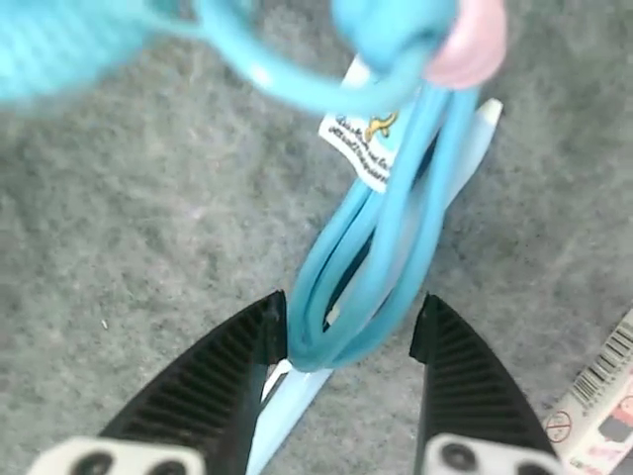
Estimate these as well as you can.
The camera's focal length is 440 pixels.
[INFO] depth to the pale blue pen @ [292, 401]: 5.4 inches
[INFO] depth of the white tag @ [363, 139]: 4.7 inches
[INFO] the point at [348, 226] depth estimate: 4.9 inches
